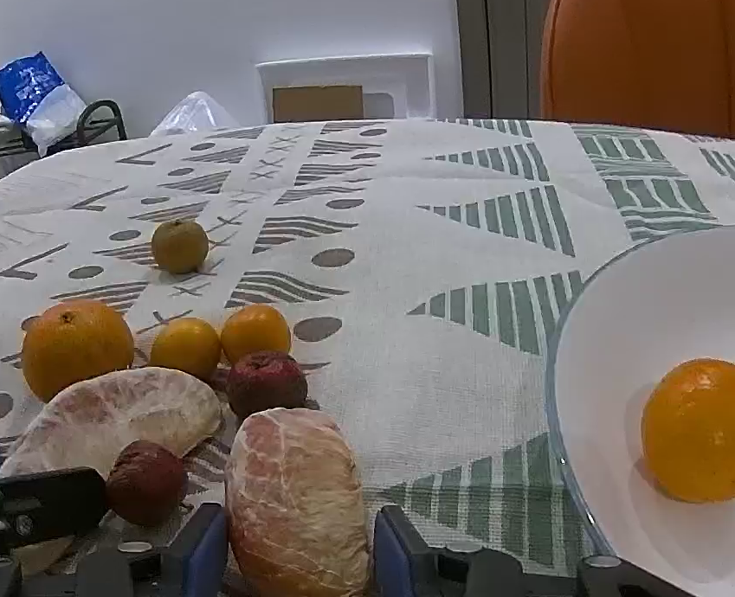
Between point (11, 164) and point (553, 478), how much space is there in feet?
6.914

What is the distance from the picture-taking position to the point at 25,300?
27.8 cm

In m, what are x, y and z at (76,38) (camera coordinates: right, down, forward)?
(-0.832, -0.794, 1.667)

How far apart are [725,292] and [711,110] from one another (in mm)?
527

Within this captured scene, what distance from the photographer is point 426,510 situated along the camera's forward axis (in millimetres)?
169

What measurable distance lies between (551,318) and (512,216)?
84 millimetres

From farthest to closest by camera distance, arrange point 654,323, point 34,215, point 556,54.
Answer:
point 556,54 → point 34,215 → point 654,323

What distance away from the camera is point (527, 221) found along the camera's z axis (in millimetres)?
301

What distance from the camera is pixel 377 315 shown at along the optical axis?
0.244 meters

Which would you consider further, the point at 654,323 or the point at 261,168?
the point at 261,168

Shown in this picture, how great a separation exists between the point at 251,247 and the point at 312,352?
8.8 centimetres

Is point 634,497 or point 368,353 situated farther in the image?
point 368,353

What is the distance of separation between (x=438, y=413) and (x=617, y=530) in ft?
0.272

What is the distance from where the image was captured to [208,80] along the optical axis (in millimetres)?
1685

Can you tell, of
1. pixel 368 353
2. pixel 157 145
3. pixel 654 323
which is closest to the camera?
pixel 654 323

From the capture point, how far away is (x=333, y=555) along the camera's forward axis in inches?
5.54

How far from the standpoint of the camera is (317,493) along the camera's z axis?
0.491 feet

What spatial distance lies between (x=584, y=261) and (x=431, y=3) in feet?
4.627

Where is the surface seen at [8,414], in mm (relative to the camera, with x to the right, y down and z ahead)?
(-137, 42, 217)

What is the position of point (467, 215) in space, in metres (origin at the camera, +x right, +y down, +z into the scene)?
(0.049, -0.041, 0.309)

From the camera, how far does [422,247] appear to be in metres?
0.282

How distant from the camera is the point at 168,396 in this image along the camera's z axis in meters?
0.198

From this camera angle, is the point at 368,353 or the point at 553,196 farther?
the point at 553,196
